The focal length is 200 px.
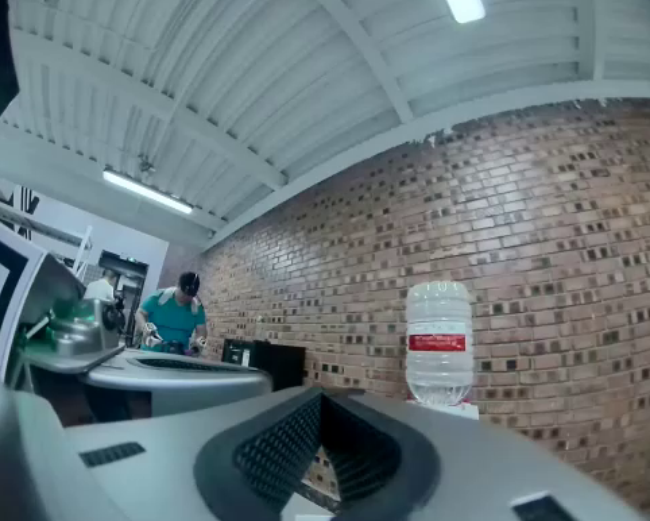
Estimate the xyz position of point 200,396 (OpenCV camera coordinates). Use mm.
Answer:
(-61, 64, 76)

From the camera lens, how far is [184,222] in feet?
10.34

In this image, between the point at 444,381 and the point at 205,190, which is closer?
the point at 444,381

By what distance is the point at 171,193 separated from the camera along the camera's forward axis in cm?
265.3

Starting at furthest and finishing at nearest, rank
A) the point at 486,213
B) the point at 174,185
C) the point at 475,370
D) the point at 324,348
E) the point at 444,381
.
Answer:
the point at 174,185 → the point at 324,348 → the point at 486,213 → the point at 475,370 → the point at 444,381

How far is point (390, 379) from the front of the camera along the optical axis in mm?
891

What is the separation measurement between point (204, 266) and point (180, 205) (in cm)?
126.1

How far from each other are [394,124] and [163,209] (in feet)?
11.70

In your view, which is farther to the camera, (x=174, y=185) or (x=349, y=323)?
(x=174, y=185)

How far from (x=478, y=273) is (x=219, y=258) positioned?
2.98 metres

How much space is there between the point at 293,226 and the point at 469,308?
5.045ft

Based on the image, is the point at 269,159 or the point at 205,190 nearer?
the point at 269,159

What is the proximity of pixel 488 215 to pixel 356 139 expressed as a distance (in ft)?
4.51

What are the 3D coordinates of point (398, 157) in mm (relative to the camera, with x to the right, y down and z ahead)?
(527, -753, 1375)

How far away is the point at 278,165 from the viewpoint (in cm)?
223.5

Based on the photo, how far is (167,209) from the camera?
284.7cm

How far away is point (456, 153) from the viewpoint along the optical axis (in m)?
1.10

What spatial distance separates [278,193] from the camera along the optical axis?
2.26 meters

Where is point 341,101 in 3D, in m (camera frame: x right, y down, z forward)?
(0.147, -1.362, 1.543)

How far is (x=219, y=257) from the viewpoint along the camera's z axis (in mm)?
2793

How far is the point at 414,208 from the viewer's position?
45.68 inches

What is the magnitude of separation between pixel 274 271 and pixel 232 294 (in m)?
0.75

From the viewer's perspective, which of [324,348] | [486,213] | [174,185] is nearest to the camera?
[486,213]
